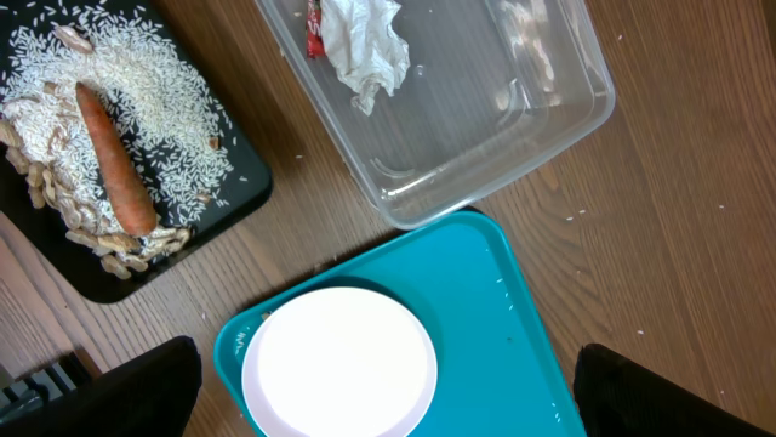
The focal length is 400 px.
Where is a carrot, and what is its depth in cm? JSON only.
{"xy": [127, 193], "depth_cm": 31.1}
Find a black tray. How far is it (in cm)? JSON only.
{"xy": [74, 260], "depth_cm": 33.2}
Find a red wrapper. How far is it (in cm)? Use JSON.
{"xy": [317, 52], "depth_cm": 32.1}
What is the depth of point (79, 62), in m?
0.309
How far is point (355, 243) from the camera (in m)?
0.374
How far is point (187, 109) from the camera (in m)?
0.325
